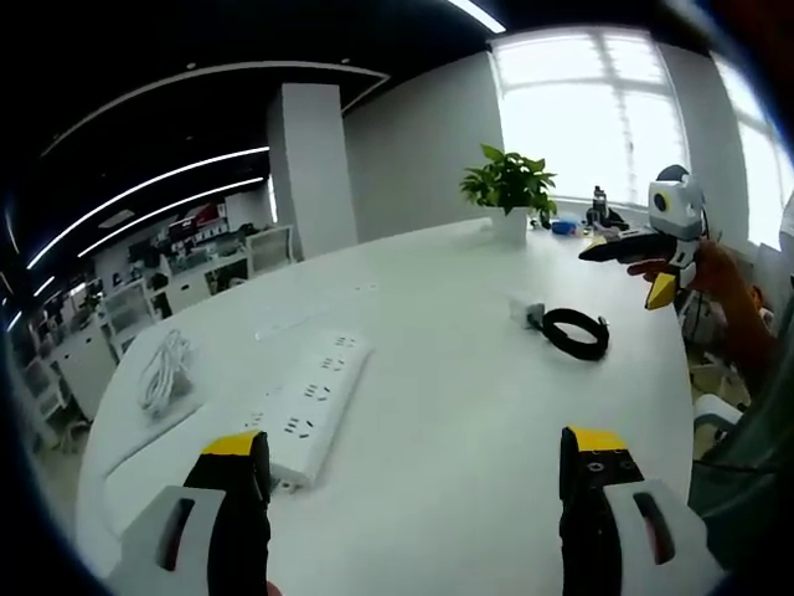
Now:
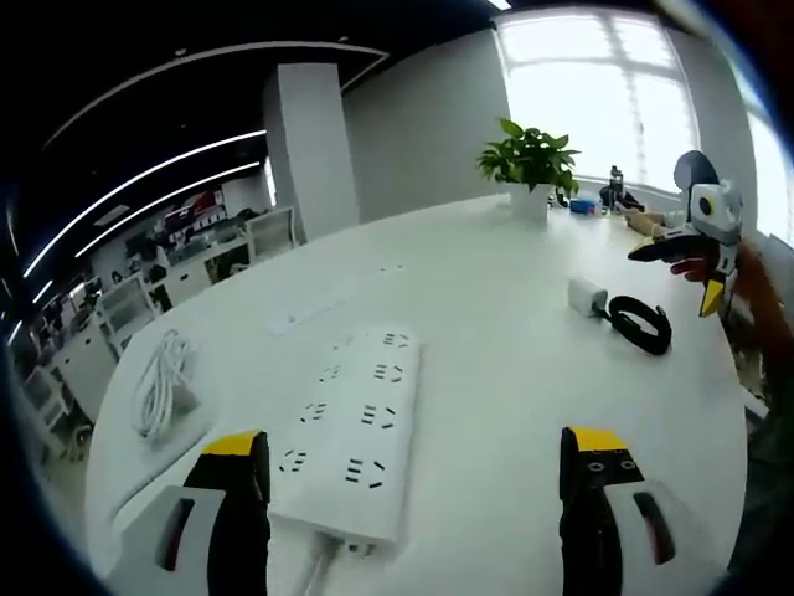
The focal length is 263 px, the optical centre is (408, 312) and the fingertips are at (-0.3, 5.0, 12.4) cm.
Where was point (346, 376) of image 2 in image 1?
[313, 373]
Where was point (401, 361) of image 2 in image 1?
[351, 361]
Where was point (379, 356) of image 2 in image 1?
[336, 356]
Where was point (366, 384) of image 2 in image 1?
[326, 379]
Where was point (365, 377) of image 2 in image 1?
[327, 374]
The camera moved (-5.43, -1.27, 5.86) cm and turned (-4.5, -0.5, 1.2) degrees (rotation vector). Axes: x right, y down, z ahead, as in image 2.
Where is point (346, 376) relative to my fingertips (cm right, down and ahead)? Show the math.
Same point in image 1: (313, 373)
Lens distortion: too large to triangulate
Depth ≈ 20.9 cm
Right of the camera ≈ -5.1 cm
Down from the camera ≈ 5.3 cm
From the fingertips = (right, down, depth) − fingertips = (-5.1, 5.3, 20.9) − (-0.3, 5.0, 12.4) = (-4.8, 0.3, 8.5) cm
Between the fingers? no
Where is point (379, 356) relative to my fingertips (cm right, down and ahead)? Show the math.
Same point in image 1: (336, 356)
Lens distortion: too large to triangulate
Depth ≈ 22.9 cm
Right of the camera = (x − centre x) × depth / focal length = (379 − 408) × 22.9 / 263 = -2.5 cm
Down from the camera = (y − centre y) × depth / focal length = (356 − 312) × 22.9 / 263 = 3.8 cm
From the fingertips = (right, down, depth) − fingertips = (-2.5, 3.8, 22.9) − (-0.3, 5.0, 12.4) = (-2.2, -1.2, 10.5) cm
Between the fingers? no
